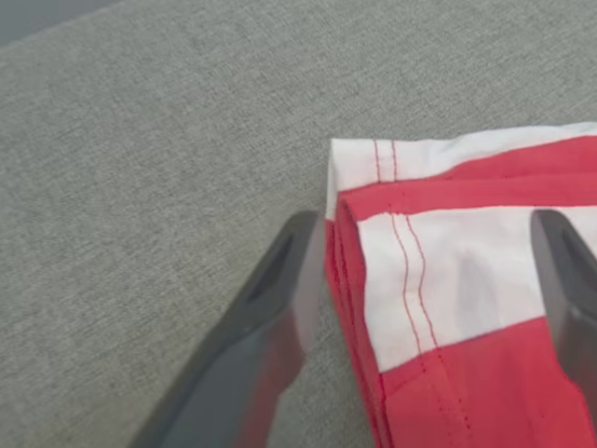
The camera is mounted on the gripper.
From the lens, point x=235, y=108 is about 6.6 inches away.
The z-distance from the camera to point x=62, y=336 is 5.8 inches.
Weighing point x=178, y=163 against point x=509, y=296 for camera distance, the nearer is point x=509, y=296.
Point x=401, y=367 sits 5.3 inches from the camera.
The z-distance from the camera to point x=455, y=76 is 6.6 inches.
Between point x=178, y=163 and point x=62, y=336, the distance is 2.0 inches.
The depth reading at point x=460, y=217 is 5.8 inches.
